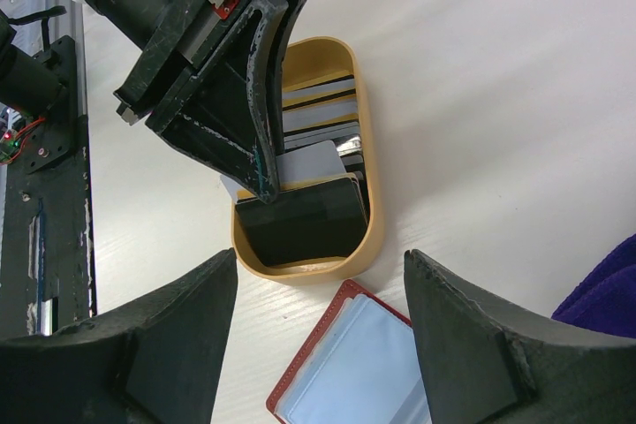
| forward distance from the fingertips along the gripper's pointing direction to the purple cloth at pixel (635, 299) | 0.006 m. |
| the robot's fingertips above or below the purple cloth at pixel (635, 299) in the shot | Above. |
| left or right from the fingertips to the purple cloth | Right. |
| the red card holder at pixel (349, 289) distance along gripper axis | 0.046 m. |
